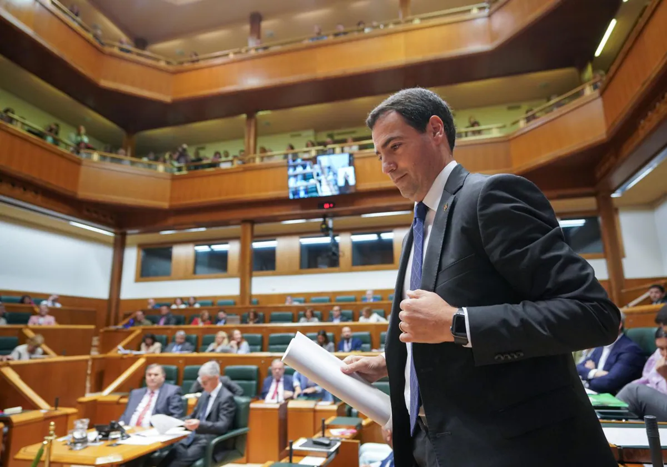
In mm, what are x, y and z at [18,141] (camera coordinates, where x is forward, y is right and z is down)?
(6938, -5069, -1478)

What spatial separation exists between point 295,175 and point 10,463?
5.98m

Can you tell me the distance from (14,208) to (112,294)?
2.66m

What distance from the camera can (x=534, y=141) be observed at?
22.8 ft

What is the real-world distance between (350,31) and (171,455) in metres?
8.15

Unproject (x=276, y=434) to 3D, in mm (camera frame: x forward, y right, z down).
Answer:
(3547, -468, 1651)

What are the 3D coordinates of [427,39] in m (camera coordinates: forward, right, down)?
(8.00, 1.75, -3.59)

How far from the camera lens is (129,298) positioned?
11.2 meters

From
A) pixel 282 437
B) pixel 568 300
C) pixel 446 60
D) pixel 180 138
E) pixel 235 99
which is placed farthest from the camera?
pixel 180 138

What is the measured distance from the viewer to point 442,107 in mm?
916

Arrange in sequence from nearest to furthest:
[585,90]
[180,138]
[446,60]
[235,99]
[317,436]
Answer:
[317,436] < [585,90] < [446,60] < [235,99] < [180,138]

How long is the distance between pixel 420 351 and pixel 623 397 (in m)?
1.81

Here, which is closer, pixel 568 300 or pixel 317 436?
pixel 568 300

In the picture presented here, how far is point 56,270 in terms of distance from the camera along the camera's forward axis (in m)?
9.49

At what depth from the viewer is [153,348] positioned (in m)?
6.29

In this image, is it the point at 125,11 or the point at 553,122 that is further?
the point at 125,11

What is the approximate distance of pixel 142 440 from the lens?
2.64 metres

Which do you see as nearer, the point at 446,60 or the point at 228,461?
the point at 228,461

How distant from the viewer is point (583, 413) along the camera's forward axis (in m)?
0.66

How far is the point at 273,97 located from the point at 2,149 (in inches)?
191

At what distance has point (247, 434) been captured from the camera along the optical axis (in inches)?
139

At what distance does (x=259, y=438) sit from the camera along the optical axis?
359cm

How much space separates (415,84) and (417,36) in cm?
86
